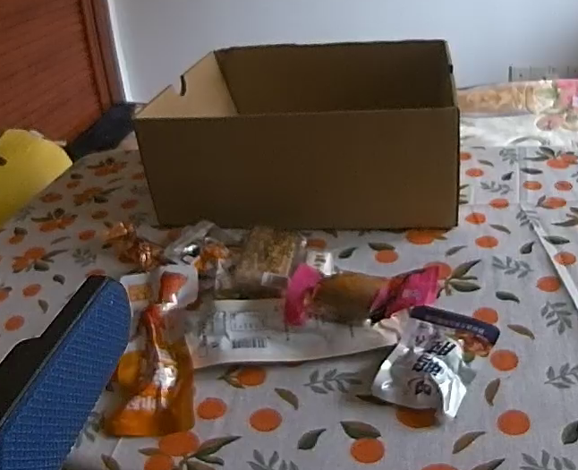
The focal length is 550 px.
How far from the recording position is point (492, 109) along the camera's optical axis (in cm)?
132.6

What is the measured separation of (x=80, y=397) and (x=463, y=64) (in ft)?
7.442

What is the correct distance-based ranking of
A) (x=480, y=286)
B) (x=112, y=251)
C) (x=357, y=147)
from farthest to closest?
(x=112, y=251)
(x=357, y=147)
(x=480, y=286)

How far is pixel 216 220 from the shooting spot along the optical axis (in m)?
0.543

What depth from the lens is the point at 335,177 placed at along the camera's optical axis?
48.6cm

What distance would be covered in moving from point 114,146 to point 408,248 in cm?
94.5

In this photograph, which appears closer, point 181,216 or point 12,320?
point 12,320

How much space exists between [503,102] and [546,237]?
39.45 inches

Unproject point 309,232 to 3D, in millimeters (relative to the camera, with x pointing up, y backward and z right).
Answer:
(3, -527, 19)

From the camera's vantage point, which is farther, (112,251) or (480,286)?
(112,251)

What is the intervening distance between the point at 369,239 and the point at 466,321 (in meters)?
0.152

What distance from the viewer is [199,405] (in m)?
0.364

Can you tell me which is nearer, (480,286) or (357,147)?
(480,286)

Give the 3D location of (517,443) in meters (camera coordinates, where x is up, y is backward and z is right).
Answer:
(-0.132, -0.297, 0.131)

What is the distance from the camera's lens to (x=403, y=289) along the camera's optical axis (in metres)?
0.377

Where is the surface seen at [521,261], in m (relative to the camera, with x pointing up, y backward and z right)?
(-0.028, -0.440, 0.195)

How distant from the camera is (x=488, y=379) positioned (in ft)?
1.136

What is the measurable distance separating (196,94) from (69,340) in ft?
1.832

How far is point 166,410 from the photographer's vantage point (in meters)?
0.349

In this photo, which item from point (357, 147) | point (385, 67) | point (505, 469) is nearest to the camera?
point (505, 469)

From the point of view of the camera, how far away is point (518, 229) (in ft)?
1.569

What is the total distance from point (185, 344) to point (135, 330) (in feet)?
0.182

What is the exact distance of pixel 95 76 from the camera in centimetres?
137.9
